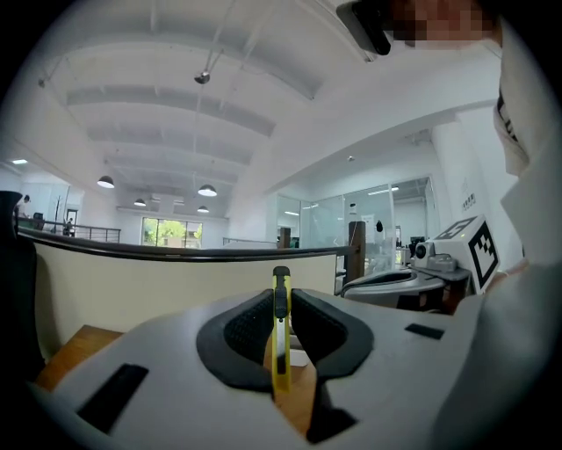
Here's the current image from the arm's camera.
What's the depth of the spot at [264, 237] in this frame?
3.44 m.
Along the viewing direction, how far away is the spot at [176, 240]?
4.66 m.
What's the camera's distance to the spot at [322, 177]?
3.99 m.
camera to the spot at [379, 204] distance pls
2.69 m.
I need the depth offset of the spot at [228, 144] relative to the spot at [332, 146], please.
1.72 m.
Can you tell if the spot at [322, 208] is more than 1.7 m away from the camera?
Yes.
